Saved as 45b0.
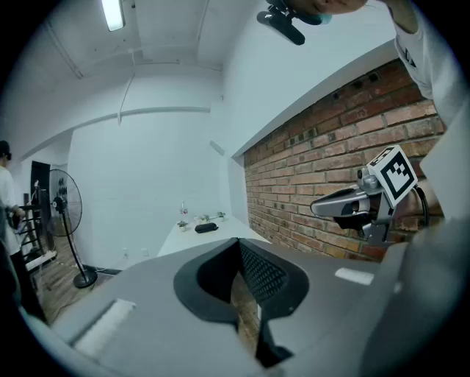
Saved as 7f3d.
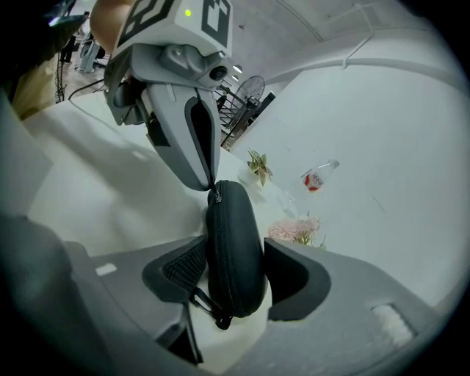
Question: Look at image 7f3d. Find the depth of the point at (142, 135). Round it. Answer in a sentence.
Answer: It's about 17cm away.

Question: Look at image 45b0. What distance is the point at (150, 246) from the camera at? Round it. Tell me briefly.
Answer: Roughly 99cm.

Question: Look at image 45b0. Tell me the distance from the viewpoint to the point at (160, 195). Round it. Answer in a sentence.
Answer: The point at (160, 195) sits about 107cm away.

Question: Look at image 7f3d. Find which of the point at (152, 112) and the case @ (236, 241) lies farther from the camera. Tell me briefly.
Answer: The case @ (236, 241).

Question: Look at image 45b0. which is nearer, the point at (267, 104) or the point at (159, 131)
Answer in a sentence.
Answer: Pretty sure it's the point at (267, 104).

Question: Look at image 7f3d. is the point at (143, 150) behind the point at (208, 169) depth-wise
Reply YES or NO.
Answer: YES

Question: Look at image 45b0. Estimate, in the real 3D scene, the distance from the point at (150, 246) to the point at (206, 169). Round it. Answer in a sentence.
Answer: My estimate is 115cm.

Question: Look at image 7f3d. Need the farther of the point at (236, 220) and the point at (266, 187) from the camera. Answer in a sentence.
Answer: The point at (266, 187) sits farther back.

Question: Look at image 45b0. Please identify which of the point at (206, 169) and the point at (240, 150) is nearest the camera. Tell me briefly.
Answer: Looks like the point at (240, 150).

